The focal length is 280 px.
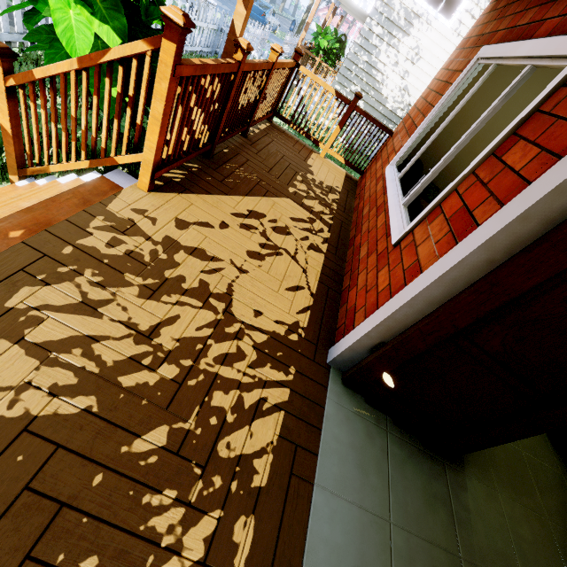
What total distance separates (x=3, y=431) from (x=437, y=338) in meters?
1.98

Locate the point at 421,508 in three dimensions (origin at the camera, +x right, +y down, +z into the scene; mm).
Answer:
(820, 1343, 1688)

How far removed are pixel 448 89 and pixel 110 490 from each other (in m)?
4.42

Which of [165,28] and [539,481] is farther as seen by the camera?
[539,481]

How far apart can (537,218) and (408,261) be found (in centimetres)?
75

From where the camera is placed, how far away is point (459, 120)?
4.32 meters

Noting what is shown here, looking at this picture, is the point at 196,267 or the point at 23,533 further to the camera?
the point at 196,267

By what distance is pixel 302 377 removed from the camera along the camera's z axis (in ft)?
6.15

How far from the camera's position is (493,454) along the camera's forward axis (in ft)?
7.55

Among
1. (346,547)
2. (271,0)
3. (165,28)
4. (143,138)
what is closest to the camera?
(346,547)

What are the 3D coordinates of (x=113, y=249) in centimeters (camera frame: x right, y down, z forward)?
(-108, -22, 180)

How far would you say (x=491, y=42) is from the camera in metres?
2.75

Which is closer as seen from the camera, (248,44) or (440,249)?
(440,249)

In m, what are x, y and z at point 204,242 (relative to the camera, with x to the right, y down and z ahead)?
(-0.63, -0.32, 2.24)

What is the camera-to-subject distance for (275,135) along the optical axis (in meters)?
4.64

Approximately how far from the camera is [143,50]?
1.69 meters

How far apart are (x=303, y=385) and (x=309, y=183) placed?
3026 mm

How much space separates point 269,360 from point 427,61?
504 inches

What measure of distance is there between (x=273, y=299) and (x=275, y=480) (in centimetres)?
117

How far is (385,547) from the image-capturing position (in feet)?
4.78

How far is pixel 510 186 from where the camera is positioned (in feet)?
4.49

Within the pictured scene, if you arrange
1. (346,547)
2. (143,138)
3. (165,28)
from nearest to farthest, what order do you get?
(346,547) < (165,28) < (143,138)

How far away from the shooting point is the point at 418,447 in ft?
6.46
